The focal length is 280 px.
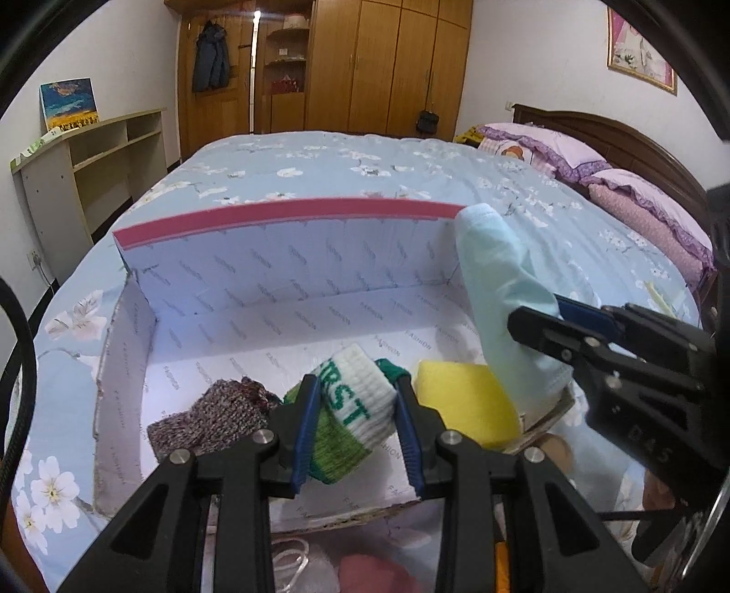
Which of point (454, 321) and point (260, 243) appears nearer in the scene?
point (260, 243)

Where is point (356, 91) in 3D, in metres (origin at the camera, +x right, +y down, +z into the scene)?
(0.027, -2.112, 2.081)

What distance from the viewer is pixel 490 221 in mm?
153

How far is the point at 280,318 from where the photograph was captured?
21.4cm

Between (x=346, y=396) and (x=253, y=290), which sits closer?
(x=346, y=396)

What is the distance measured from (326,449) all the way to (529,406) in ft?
0.379

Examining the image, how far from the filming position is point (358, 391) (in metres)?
0.113

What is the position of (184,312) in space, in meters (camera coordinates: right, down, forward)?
(-0.139, 0.001, 0.201)

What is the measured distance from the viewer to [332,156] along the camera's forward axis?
66.4cm

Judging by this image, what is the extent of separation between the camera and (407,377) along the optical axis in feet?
0.388

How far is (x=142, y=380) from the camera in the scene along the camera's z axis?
157 millimetres

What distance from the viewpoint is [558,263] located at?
1.136 ft

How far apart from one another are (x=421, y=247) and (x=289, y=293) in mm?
114

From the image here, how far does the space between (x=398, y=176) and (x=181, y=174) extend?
52.4 centimetres

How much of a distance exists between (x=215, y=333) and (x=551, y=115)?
2372mm

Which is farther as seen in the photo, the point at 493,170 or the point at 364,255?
the point at 493,170

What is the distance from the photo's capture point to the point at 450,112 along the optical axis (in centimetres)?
234.6

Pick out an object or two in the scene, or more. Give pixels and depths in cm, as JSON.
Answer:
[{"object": "rolled green-and-white sock", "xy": [351, 419], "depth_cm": 10.8}, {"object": "yellow sponge", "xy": [461, 408], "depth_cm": 15.4}, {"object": "pink box", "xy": [283, 211], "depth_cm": 16.5}]
